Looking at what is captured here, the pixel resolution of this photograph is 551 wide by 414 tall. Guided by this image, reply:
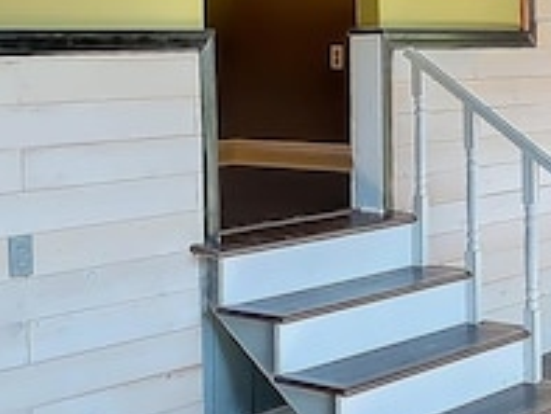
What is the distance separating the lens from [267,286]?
13.5ft

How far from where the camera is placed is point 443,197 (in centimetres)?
487

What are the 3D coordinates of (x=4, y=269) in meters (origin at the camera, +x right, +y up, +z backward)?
(-0.71, -0.16, -3.60)

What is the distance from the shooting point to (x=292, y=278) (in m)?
4.17

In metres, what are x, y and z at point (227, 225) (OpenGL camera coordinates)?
(-0.16, -0.06, -4.59)

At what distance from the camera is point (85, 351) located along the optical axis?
3.79 m

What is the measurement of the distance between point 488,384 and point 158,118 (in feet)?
4.38

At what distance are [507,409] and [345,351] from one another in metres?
0.53

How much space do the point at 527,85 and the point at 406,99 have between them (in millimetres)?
831

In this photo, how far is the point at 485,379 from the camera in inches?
162

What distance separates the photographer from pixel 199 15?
3.98 metres

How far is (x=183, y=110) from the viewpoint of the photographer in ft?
13.0

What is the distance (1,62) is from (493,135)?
2.22m

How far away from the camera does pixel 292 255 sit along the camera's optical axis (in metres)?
4.16

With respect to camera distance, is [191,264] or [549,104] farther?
[549,104]

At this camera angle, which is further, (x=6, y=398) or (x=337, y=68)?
(x=337, y=68)

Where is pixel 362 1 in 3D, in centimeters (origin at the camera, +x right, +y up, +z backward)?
(30, 73, -454)

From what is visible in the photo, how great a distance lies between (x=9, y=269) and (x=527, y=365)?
1688mm

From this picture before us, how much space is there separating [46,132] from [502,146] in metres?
2.13

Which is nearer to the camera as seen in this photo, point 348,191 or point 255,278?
point 255,278

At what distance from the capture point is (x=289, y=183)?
5.82 metres
